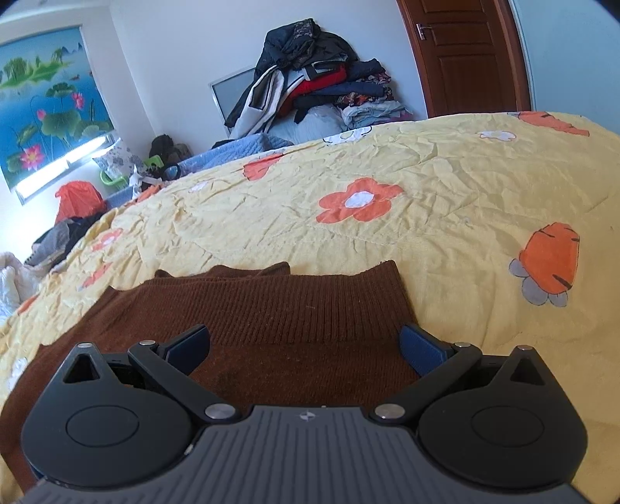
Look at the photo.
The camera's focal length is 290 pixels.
<question>Where along the depth axis is point (129,240), counting from the camera?
[A] 97cm
[B] 196cm
[C] 48cm</question>
<answer>[C]</answer>
<question>Where along the depth axis is point (343,157), counting from the camera?
[A] 44cm
[B] 27cm
[C] 10cm
[D] 16cm</question>
<answer>[A]</answer>
<question>Where along the depth axis is point (359,28), counting from the camera?
[A] 342cm
[B] 168cm</question>
<answer>[B]</answer>
